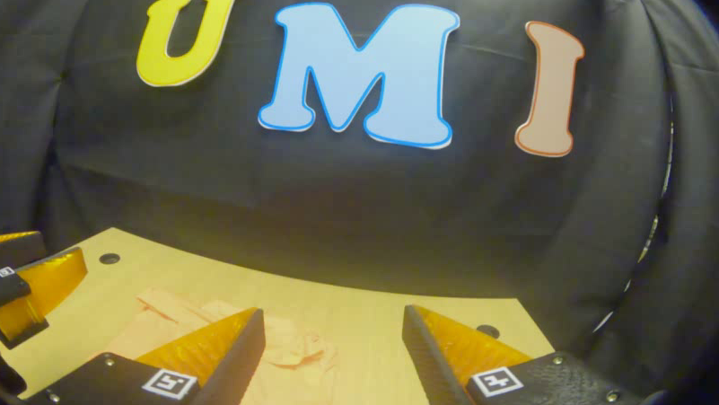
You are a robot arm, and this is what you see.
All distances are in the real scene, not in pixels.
Measured point to point, the point at (284, 253) and the point at (542, 292) are 24 inches apart.
Seen from the camera, the point at (330, 312) lies at a depth of 19 inches.
Relative to the camera, the point at (144, 51) sits at a depth of 18 inches.
